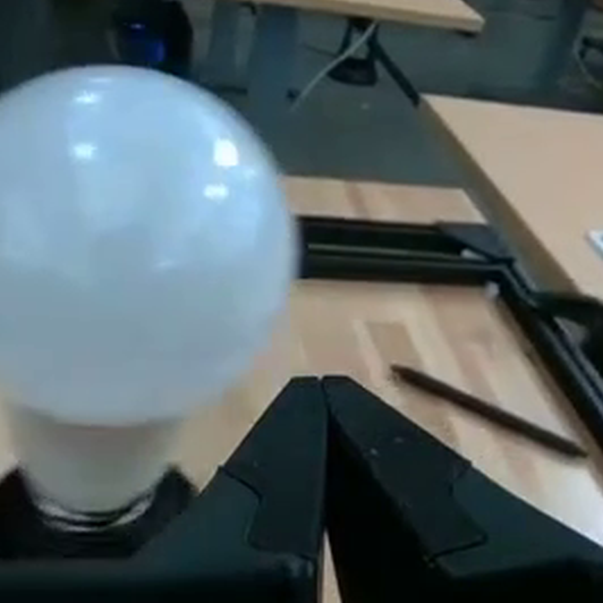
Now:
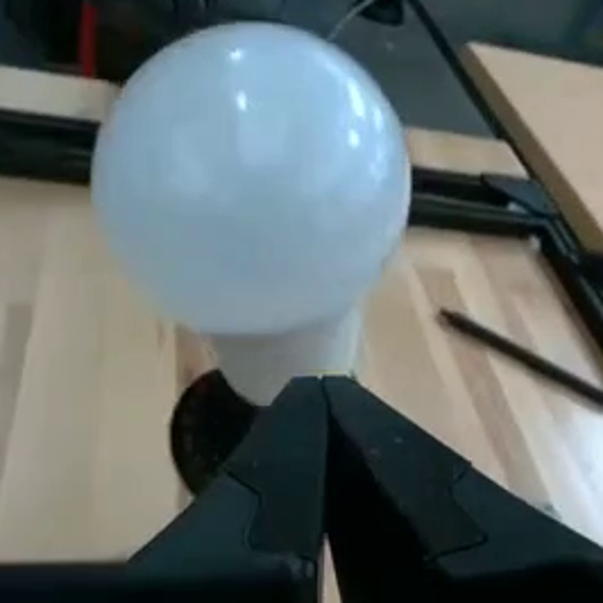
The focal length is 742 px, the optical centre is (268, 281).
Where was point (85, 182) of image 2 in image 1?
hidden
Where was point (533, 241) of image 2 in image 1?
[491, 287]
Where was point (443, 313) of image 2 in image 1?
[394, 369]
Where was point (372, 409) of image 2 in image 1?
on the gripper
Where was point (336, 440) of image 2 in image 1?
on the gripper
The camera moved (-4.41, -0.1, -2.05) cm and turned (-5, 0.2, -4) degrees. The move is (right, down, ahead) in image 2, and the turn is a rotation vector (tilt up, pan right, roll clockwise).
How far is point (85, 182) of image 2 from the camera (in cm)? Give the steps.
In image 1: hidden, so can't triangulate
Depth by eye ≈ 58.0 cm
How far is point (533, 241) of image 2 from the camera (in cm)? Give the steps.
In image 1: (491, 287)
Lens distortion: small
Without the rotation = (491, 287) rotated by (5, -0.2, 4) degrees = (490, 238)
Parallax in x = 490 - 533 = -43 px
Pixels from centre = 490 - 268 = 222 px
Depth = (focal length × move right - pixels from centre × move ahead) / parallax = (742 × (-4.41) - 222 × (-2.05)) / (-43) = (-3272.22 - (-455.1)) / (-43) = -2817.12 / (-43) = 65.5 cm
